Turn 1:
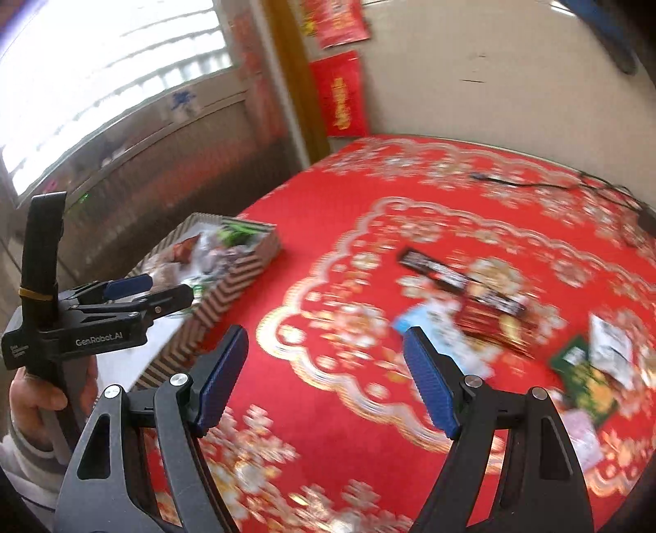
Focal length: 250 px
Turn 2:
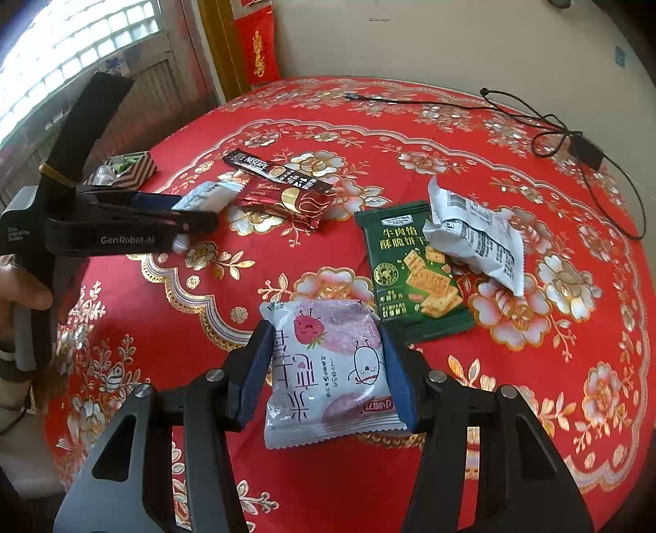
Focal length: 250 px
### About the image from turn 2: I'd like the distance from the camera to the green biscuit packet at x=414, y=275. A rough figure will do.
About 13 cm.

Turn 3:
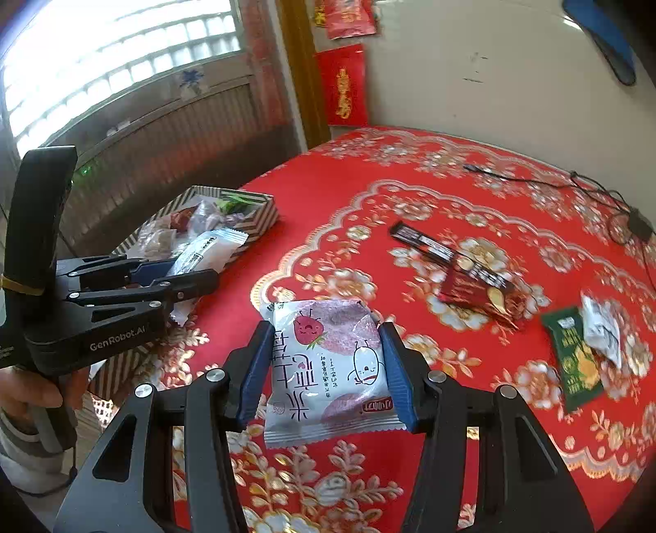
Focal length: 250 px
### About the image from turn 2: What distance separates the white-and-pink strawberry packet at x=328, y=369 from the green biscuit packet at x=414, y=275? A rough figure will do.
About 7 cm.

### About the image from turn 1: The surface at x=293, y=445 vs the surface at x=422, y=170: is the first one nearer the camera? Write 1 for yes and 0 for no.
1

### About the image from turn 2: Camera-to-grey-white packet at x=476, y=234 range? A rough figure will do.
About 13 cm.

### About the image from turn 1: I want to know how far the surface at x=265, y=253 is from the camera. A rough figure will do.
About 30 cm.

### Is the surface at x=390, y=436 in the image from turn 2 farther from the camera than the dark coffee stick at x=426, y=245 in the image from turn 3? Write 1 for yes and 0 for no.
0

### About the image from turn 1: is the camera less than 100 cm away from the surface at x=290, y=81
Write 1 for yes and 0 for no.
1

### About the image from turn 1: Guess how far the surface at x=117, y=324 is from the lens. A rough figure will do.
About 11 cm.

